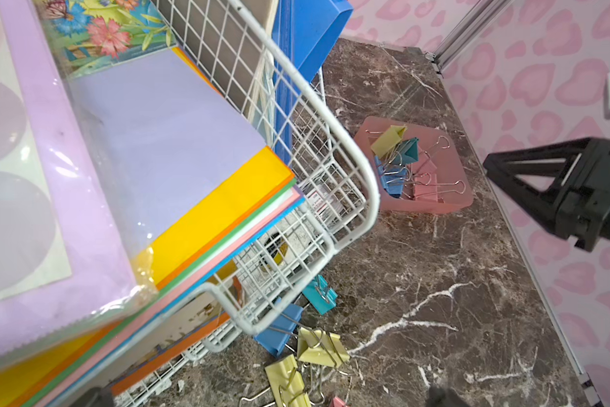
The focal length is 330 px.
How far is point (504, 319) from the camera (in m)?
0.49
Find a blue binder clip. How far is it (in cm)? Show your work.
Position in the image: (275, 336)
Edge pixels: (265, 348), (302, 307)
Apparent size = √((302 − 265)² + (348 − 307)²) = 55 px
Physical size ≈ 5.4 cm
Depth = focal length × physical size ÷ apparent size = 330 × 5.4 ÷ 55 = 32.4 cm
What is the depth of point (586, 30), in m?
0.55
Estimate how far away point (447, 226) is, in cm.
51.8
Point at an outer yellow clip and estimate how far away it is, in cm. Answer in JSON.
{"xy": [287, 385], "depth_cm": 30.3}
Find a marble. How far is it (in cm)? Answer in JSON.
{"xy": [441, 316], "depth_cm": 44.4}
